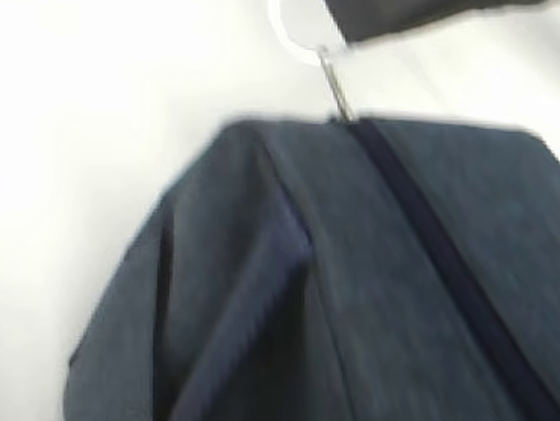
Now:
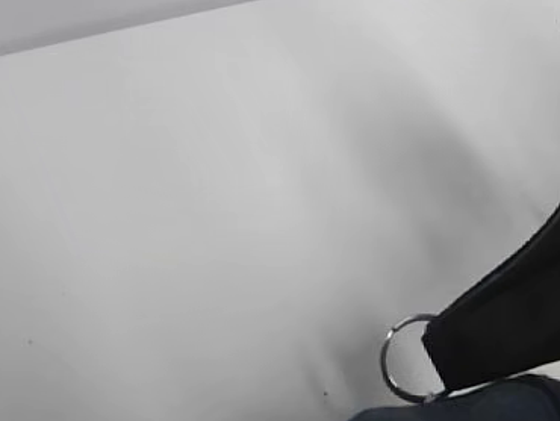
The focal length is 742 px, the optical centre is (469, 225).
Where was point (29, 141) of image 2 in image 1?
out of view
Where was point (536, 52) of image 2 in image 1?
out of view
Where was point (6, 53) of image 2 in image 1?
out of view
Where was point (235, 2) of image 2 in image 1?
out of view
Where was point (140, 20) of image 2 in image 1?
out of view
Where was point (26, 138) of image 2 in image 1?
out of view
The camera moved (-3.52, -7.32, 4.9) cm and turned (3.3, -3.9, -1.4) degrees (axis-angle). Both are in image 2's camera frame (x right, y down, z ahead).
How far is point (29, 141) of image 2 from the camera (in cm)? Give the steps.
Match in image 1: out of view, so can't triangulate
Estimated depth: about 39.9 cm
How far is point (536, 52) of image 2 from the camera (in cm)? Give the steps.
Match in image 1: out of view, so can't triangulate
Estimated depth: about 52.9 cm
